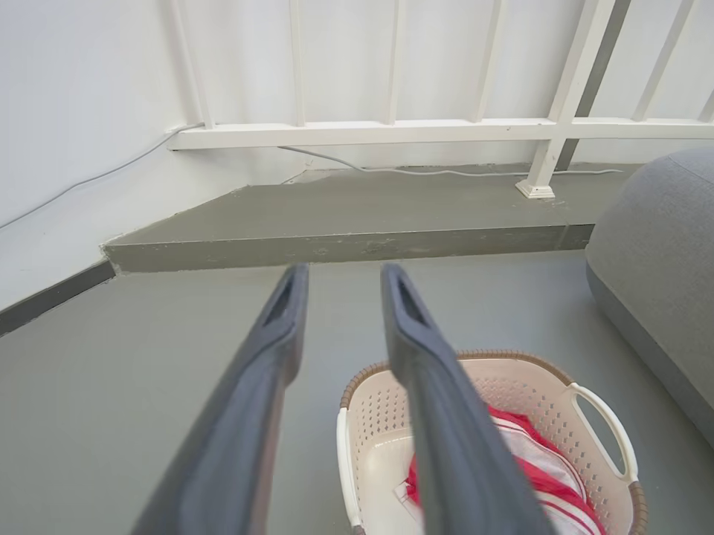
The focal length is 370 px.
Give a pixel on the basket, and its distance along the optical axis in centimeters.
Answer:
(504, 358), 48.2 centimeters

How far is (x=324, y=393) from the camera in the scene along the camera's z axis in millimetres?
569

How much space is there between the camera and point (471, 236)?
0.803m

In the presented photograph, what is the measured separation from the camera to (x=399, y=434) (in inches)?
20.26

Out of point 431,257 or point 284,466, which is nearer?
point 284,466

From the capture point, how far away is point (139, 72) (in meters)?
0.606

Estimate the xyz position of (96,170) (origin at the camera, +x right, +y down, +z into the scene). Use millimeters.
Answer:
(-476, -178, 621)

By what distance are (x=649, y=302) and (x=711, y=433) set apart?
0.587 feet

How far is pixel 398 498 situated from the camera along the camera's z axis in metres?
0.461

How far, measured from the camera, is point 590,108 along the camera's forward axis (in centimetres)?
97.6

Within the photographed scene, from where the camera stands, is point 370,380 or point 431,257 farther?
point 431,257

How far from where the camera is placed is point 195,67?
654mm

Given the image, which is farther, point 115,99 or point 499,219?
point 499,219

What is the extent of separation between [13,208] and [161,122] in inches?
11.59

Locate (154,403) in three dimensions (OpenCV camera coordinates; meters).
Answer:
(-0.310, 0.208, 0.538)

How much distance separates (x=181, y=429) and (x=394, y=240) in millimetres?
520

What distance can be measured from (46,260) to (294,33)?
617 mm

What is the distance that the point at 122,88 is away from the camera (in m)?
0.596
